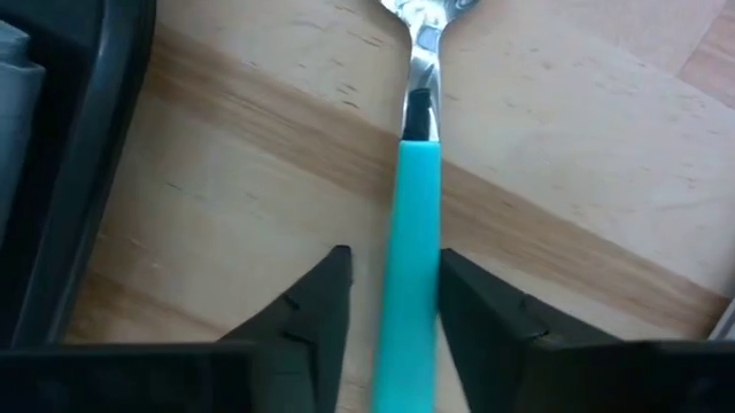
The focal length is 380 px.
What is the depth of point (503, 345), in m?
0.069
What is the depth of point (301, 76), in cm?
9.4
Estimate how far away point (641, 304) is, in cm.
10.8
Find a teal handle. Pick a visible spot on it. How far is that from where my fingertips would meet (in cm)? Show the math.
Where the fingertips would meet: at (402, 271), depth ≈ 10.9 cm
Teal handle: at (407, 340), depth ≈ 9.8 cm
Forward = object depth − fingertip depth = 9.8 − 10.9 = -1.1 cm
Right of the fingertips ≈ 0.0 cm
Down from the fingertips ≈ 1.6 cm
Distance = √(forward² + right² + down²) = √((-1.1)² + 0.0² + 1.6²) = 1.9 cm
